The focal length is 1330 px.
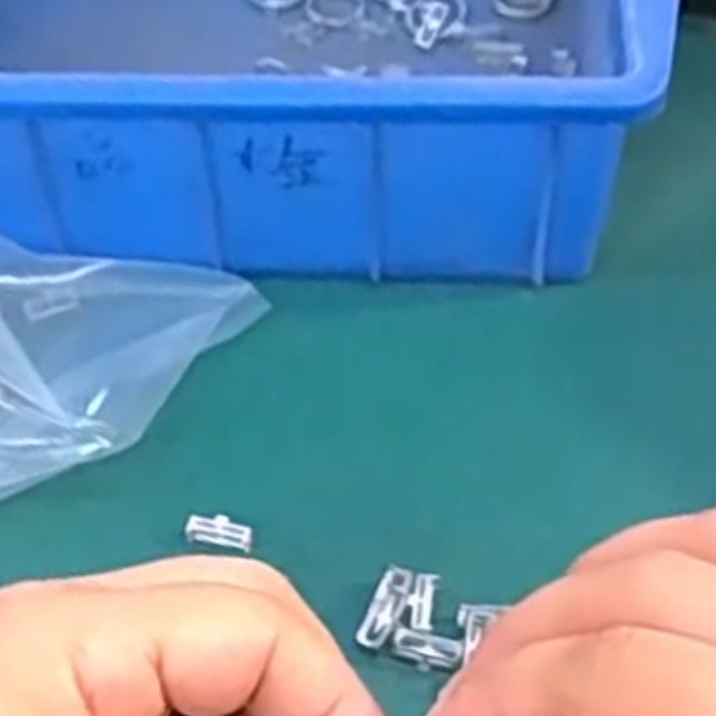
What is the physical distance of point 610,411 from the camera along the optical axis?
1.206ft

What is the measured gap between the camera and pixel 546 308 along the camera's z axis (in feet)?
1.292

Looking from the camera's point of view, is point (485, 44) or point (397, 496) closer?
point (397, 496)

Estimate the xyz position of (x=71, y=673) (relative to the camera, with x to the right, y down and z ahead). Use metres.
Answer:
(-0.045, 0.049, 0.200)

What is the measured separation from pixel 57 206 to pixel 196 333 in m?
0.057

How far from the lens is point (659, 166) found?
0.431 meters

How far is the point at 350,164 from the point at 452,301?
54mm

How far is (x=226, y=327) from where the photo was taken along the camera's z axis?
0.376m

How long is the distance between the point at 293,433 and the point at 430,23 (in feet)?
0.587

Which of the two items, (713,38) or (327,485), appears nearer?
(327,485)

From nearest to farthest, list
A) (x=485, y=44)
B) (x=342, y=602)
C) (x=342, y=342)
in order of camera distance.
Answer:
(x=342, y=602), (x=342, y=342), (x=485, y=44)

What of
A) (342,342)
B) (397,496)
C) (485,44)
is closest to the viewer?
(397,496)

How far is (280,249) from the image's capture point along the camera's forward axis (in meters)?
0.396

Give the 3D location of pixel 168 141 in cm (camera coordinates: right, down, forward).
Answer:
(-5.2, -5.9, 36.8)

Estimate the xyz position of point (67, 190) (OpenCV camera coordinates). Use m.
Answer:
(-0.083, -0.047, 0.380)

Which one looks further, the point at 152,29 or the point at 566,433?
the point at 152,29

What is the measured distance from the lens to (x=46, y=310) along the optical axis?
0.391 meters

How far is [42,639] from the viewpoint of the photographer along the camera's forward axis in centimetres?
20.1

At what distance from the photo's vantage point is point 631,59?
0.355 meters

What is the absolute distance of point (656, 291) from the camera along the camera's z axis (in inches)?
15.60

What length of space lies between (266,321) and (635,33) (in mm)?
126

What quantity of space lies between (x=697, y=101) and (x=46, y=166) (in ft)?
0.715

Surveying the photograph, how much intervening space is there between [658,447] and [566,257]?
0.065 meters
